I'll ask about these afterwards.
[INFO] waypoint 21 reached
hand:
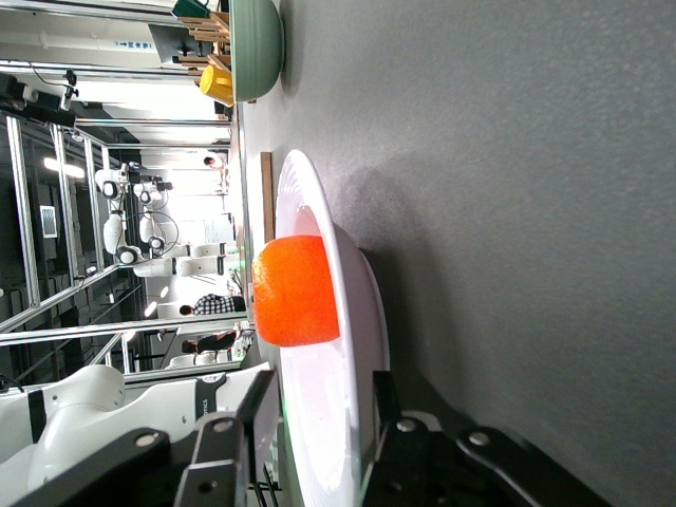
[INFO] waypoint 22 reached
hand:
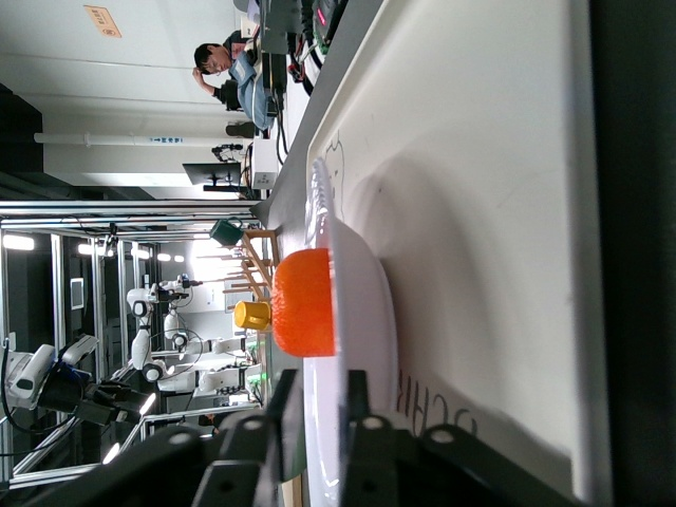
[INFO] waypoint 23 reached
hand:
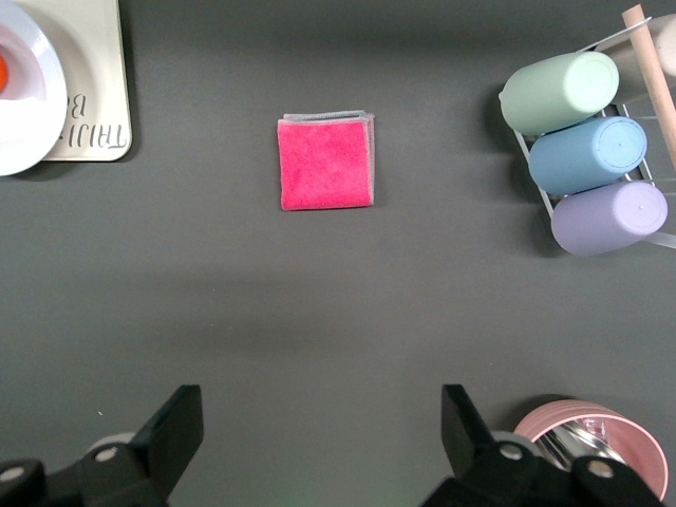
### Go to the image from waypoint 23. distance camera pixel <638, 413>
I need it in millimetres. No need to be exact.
597mm.

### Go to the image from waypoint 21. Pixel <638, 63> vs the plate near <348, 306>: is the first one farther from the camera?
No.

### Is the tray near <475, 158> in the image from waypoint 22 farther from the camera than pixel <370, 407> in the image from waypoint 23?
No.

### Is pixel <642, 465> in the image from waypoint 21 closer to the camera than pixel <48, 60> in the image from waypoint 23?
Yes.

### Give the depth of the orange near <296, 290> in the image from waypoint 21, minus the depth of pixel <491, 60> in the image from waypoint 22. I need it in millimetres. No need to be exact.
80mm.

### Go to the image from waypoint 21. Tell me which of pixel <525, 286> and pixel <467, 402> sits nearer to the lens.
Pixel <525, 286>.

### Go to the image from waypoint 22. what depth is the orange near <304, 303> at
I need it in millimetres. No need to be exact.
217mm.

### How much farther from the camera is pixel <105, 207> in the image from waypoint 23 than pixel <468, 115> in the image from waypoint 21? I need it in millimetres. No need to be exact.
441mm.

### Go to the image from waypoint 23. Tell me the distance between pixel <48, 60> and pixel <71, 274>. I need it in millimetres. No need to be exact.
284mm.

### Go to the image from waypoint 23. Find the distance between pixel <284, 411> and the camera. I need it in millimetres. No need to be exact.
619mm.

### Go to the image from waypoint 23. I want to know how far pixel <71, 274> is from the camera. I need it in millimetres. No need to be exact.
589mm.

